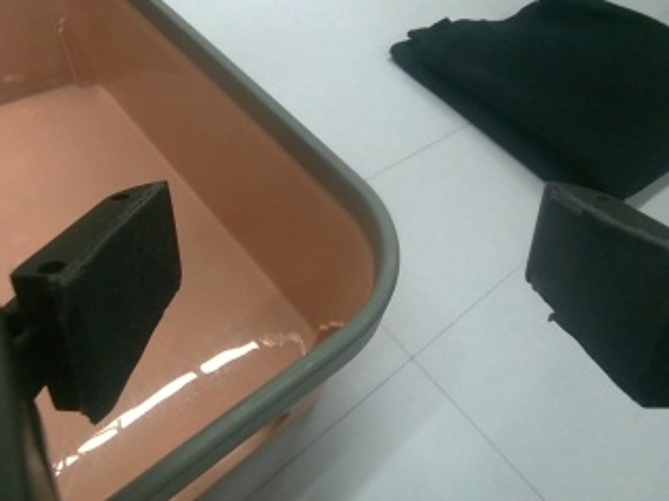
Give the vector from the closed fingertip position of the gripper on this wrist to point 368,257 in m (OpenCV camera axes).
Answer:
(0.008, 0.007, 0.027)

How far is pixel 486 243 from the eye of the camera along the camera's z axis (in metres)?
0.25

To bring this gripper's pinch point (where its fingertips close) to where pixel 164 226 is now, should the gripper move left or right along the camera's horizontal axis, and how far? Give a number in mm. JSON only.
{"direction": "left", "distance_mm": 39}

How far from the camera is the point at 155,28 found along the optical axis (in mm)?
187

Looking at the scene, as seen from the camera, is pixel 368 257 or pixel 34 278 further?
pixel 368 257

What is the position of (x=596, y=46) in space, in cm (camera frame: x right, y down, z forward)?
(19.4, -15.1, 33.9)

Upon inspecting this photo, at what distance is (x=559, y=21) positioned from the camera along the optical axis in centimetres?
36.6

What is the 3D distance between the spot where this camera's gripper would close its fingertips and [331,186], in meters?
0.04

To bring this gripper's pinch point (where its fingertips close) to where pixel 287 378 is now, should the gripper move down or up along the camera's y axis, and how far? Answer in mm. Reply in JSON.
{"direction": "down", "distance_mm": 33}

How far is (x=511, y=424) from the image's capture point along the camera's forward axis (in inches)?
7.45

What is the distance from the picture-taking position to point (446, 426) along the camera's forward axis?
18.5 centimetres

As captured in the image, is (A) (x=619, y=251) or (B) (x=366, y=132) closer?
(A) (x=619, y=251)

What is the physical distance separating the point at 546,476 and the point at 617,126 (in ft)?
0.76

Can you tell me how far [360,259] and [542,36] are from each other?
1.011 feet

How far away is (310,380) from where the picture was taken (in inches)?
4.07

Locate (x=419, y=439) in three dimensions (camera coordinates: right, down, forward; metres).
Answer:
(0.033, 0.075, 0.180)

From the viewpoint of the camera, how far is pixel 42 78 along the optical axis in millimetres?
260

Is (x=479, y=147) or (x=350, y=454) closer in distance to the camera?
(x=350, y=454)

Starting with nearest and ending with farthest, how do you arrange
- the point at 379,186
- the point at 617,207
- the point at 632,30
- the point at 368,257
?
the point at 617,207, the point at 368,257, the point at 379,186, the point at 632,30

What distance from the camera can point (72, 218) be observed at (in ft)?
0.71

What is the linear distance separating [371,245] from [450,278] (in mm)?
109

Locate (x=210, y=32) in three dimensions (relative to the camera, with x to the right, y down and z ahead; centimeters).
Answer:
(-9.2, -16.1, 33.1)

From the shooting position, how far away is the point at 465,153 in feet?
0.94

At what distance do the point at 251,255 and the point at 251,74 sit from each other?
155 mm

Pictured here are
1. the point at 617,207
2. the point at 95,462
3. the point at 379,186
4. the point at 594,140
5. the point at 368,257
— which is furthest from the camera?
the point at 594,140

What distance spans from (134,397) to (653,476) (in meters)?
0.21

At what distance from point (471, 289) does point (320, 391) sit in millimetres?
93
